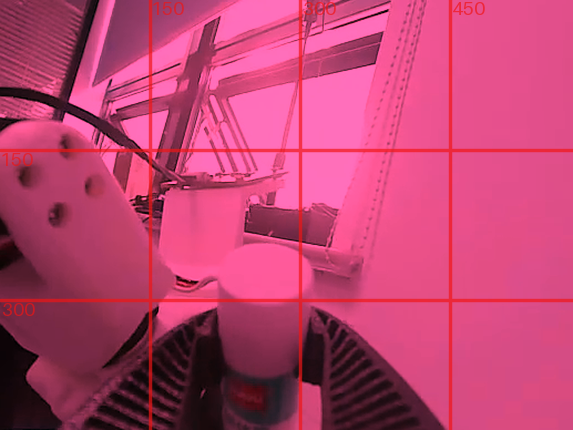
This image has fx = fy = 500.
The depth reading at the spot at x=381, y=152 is 679mm.
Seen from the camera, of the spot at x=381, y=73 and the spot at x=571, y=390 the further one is the spot at x=381, y=73.
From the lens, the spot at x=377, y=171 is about 672mm away.
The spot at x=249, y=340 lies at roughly 113mm from the camera.
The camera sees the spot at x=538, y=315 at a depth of 478mm.
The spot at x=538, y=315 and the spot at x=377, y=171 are 275mm apart.
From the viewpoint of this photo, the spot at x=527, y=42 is 562mm away.
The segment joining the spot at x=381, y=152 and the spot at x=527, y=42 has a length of 212mm.
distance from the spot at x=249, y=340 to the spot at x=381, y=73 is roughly 668mm
